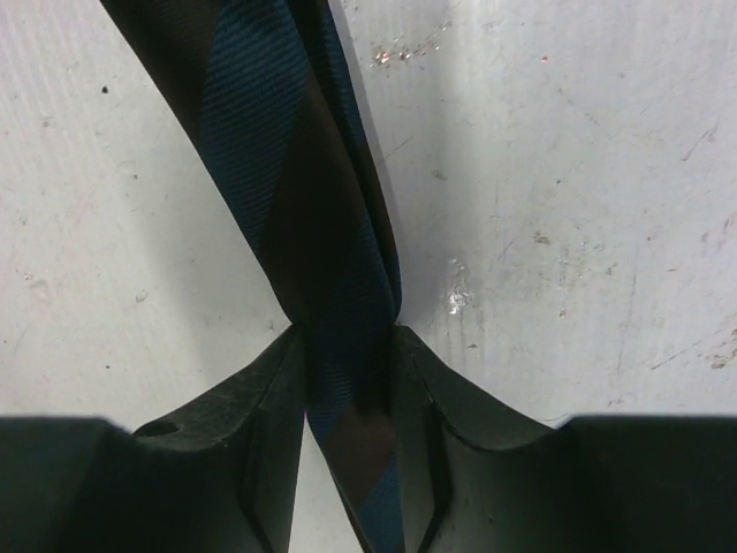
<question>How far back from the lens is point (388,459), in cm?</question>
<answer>roughly 15.8 centimeters</answer>
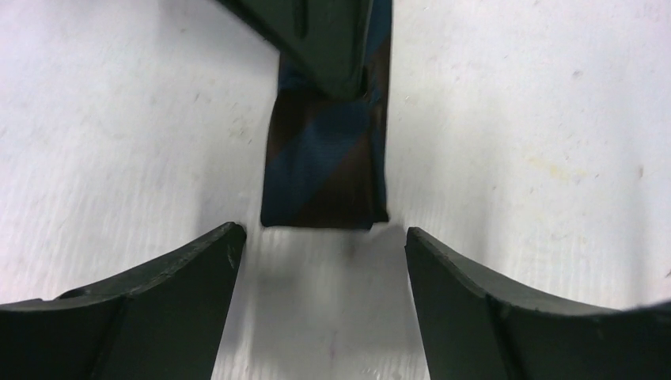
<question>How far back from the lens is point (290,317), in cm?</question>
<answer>roughly 15.1 centimeters</answer>
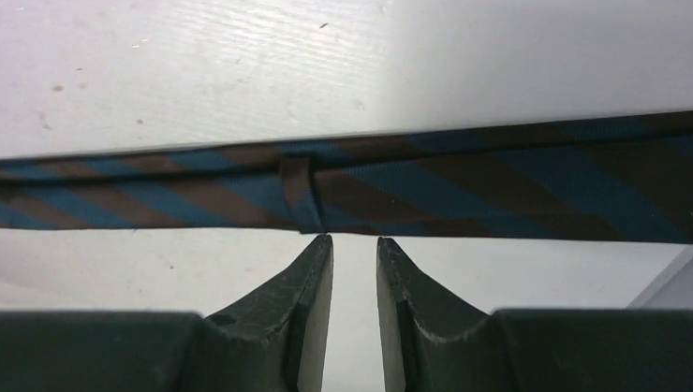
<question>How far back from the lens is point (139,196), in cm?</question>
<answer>roughly 23.8 centimeters</answer>
